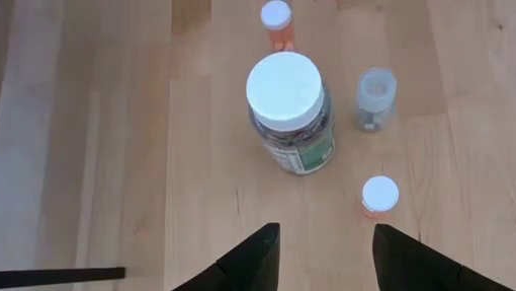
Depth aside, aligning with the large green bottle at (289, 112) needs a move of 1.5 cm to the left and 2.9 cm up.
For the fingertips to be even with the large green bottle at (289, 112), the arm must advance 11.4 cm.
